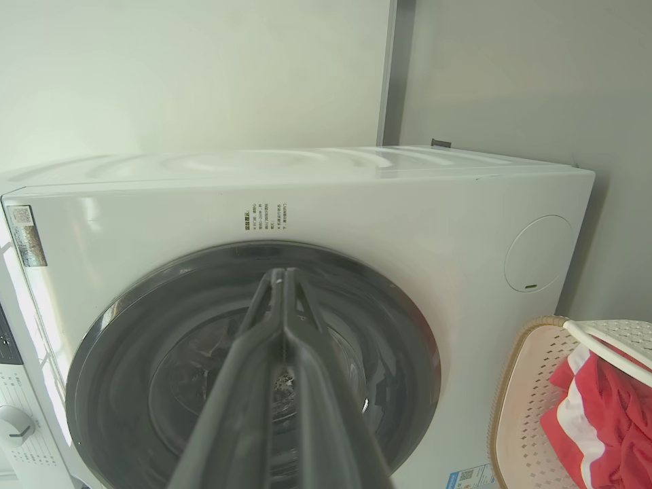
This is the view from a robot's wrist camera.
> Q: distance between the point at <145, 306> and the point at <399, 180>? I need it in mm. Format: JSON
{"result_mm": 320}
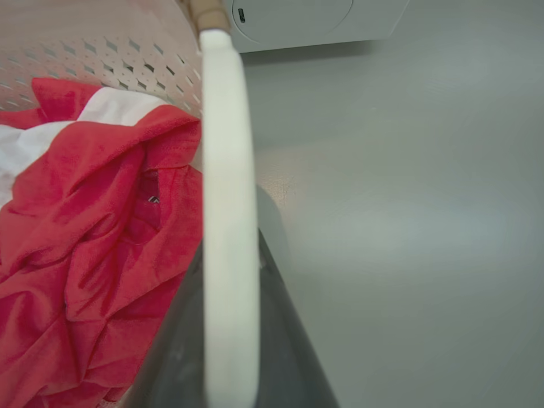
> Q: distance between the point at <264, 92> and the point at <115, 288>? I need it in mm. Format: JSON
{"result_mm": 168}
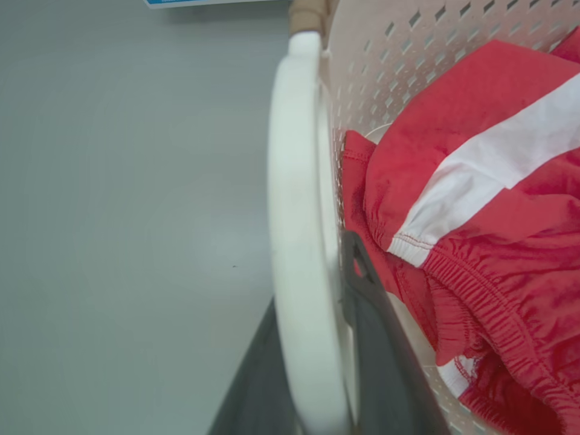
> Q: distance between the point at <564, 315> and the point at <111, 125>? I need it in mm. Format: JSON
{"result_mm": 303}
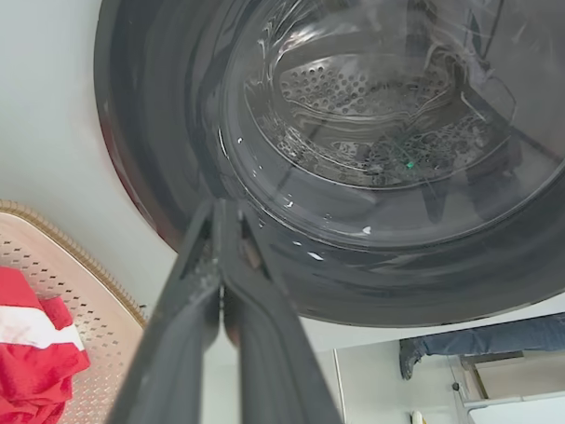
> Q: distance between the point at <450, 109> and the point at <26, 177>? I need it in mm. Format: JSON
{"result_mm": 421}
